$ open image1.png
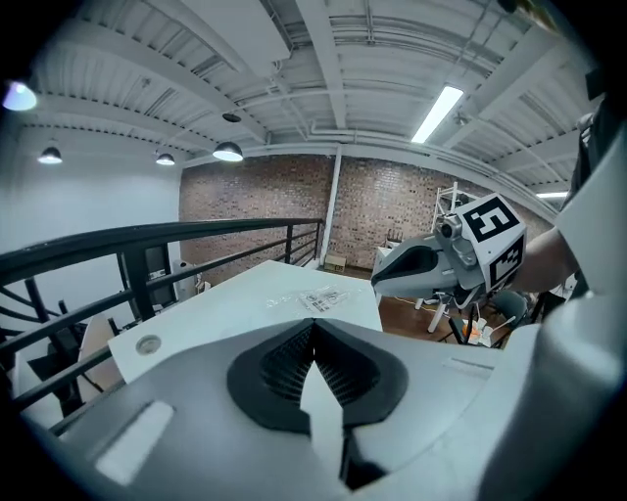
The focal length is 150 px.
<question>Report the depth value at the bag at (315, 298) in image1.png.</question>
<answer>0.54 meters.</answer>
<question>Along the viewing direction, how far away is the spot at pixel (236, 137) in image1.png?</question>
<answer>About 3.22 meters.</answer>
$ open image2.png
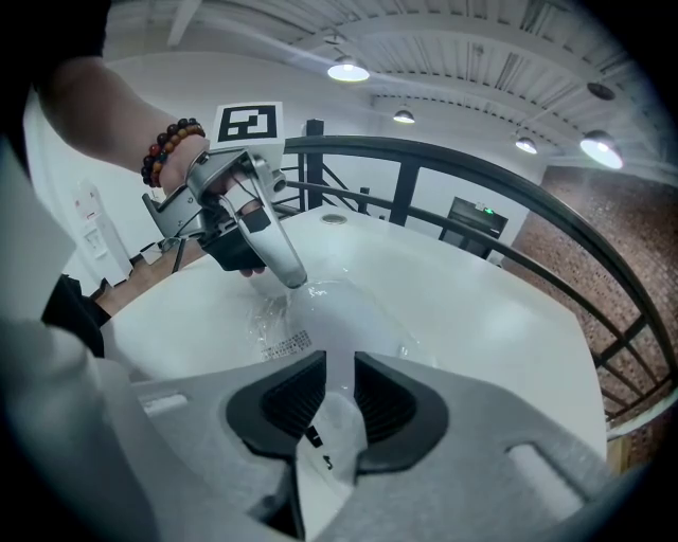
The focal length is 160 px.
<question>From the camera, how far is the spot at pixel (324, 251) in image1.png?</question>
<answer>That's 3.13 meters.</answer>
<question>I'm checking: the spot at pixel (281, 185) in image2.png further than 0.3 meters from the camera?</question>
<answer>No</answer>
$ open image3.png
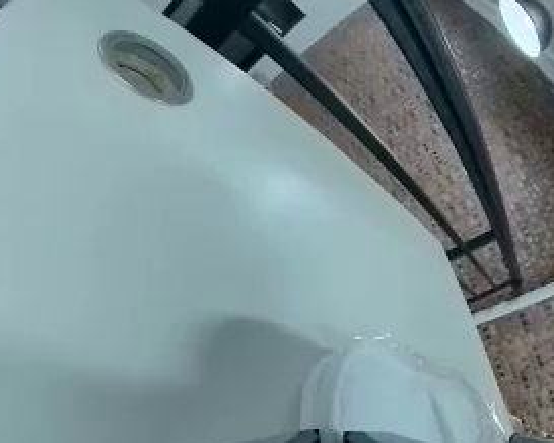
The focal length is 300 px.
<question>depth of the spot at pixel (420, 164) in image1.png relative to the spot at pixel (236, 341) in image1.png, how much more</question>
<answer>Depth difference is 2.33 meters.</answer>
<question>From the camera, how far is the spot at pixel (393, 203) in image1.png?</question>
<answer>I'd estimate 2.73 meters.</answer>
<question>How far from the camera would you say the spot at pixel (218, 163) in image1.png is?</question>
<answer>It's roughly 3.63 meters from the lens.</answer>
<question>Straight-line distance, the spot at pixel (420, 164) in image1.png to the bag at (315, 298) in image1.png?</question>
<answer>Somewhere around 3.40 meters.</answer>
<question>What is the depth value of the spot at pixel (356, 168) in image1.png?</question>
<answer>The spot at pixel (356, 168) in image1.png sits about 2.79 meters away.</answer>
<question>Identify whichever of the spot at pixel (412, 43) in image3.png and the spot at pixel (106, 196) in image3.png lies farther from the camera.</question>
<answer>The spot at pixel (412, 43) in image3.png is deeper.</answer>
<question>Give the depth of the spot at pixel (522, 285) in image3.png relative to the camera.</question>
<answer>Maybe 2.22 meters.</answer>
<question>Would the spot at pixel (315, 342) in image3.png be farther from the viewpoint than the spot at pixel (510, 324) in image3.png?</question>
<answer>No</answer>
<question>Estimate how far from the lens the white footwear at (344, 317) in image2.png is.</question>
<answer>0.18 meters.</answer>
